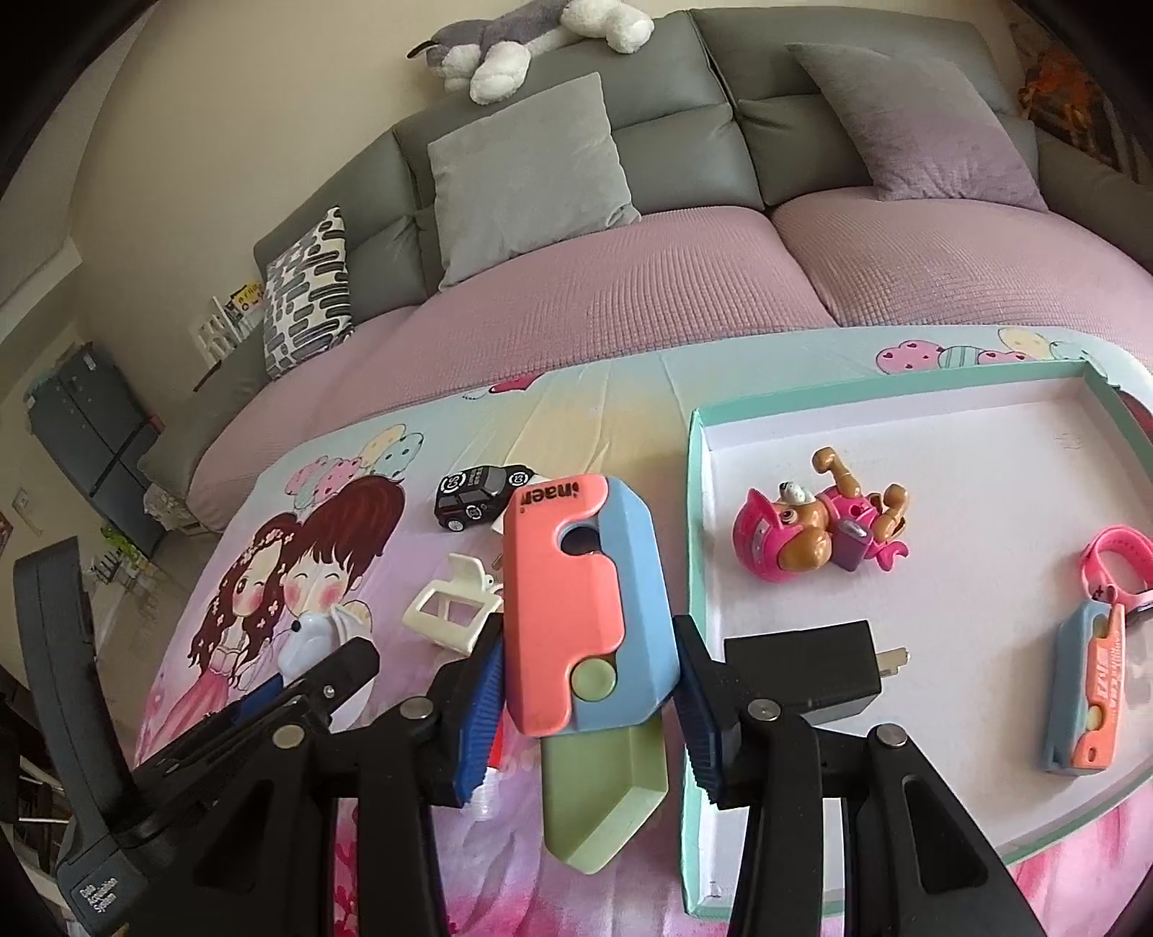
depth of the orange-and-blue toy seen at [590, 646] - 9.7 centimetres
true width of the orange-and-blue toy seen at [590, 646] - 4.0 centimetres
